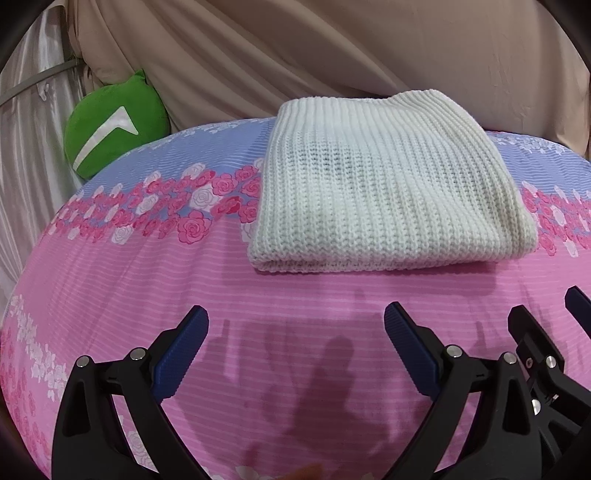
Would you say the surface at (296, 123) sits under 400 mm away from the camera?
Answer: yes
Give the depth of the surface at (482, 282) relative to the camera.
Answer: 125 mm, roughly.
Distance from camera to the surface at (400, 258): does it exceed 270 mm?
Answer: no
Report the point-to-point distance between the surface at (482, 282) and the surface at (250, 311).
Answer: Close to 172 mm.
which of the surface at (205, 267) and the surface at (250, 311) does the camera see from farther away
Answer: The surface at (205, 267) is further away.
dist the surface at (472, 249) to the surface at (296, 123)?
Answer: Approximately 170 mm.
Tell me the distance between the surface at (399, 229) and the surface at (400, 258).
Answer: Straight line: 18 mm.
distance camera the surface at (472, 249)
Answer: Estimated at 112 mm.
